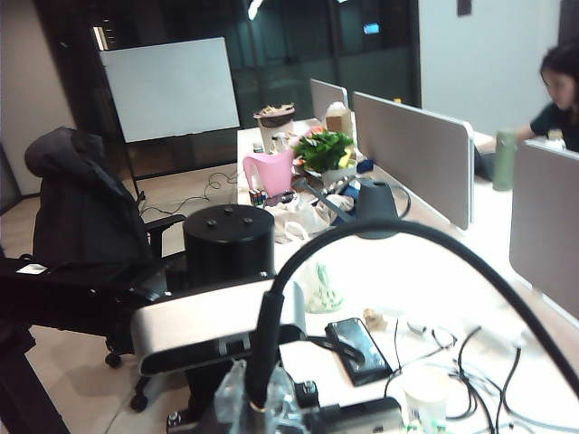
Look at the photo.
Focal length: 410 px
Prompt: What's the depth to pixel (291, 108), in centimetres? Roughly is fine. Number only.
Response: 248

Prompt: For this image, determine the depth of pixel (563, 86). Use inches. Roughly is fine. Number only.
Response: 63

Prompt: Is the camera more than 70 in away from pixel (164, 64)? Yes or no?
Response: Yes.

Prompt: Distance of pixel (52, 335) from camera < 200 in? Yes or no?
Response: Yes.

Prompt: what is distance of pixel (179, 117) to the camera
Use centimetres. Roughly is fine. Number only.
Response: 373

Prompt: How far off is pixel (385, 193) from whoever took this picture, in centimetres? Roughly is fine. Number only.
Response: 129

